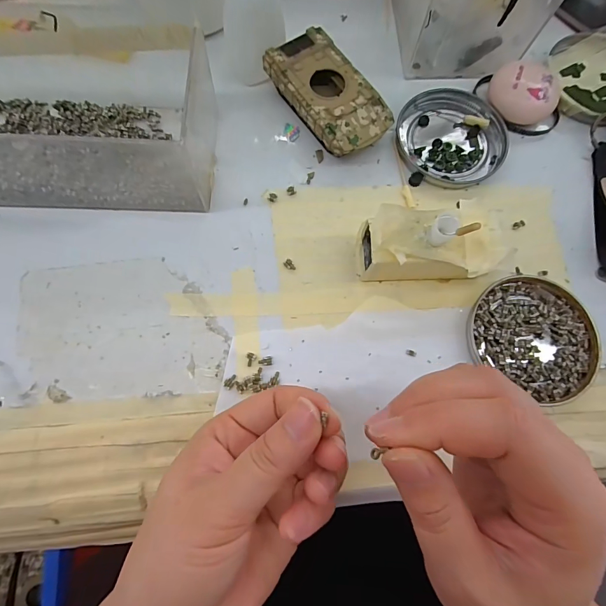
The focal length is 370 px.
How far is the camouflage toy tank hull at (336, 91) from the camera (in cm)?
26.3
